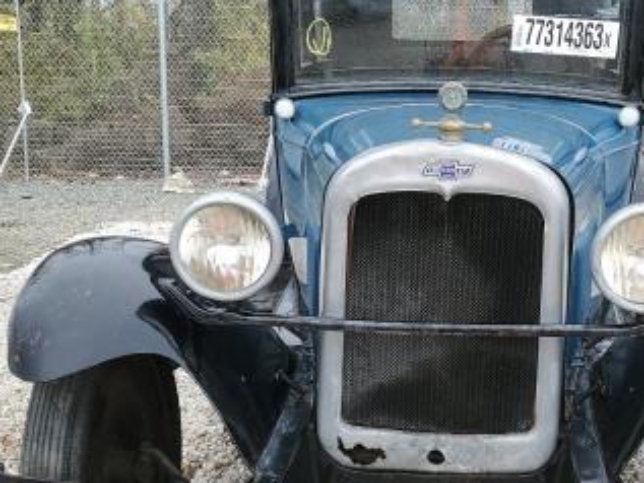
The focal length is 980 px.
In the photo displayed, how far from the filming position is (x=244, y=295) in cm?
236

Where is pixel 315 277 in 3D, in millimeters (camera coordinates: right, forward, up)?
(-15, 2736, -100)

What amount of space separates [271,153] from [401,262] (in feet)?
3.81

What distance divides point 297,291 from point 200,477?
1.33 meters

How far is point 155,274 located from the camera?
8.09 feet

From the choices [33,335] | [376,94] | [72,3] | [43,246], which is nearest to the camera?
[33,335]

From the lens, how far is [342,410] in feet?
8.20

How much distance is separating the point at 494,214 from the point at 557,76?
103cm

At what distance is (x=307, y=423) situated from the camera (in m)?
2.60

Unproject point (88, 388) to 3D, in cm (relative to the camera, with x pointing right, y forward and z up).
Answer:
(-59, 253, -38)

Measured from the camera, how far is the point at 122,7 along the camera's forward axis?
1207 cm

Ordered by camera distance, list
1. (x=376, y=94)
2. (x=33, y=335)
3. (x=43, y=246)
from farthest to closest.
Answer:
(x=43, y=246)
(x=376, y=94)
(x=33, y=335)

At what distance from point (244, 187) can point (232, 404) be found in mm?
8064

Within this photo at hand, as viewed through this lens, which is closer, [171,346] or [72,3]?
[171,346]

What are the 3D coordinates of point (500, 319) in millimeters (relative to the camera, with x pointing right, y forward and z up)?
(444, 2402, -194)

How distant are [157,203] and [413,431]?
7.82 metres

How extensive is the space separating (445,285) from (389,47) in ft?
3.93

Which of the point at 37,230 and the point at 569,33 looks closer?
the point at 569,33

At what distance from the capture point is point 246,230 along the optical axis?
7.82ft

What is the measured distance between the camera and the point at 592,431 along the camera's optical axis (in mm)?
2494

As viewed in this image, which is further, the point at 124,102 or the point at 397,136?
the point at 124,102

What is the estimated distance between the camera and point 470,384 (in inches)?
96.0

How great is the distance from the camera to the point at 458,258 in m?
2.40
